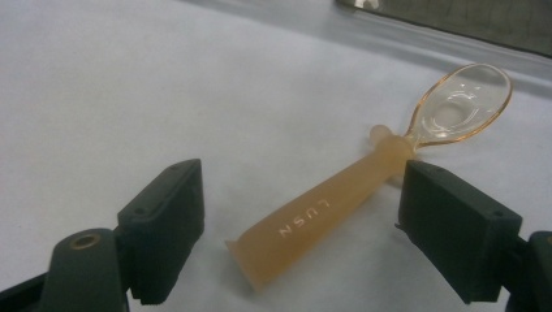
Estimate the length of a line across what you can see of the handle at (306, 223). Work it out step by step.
Actual span ≈ 7.9 cm
Opposite edges: (240, 267), (413, 153)
Apparent span = √((413 − 240)² + (267 − 153)²) = 207 px
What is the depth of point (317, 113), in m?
0.131
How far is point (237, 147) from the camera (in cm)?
12.5
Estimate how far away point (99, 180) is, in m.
0.119
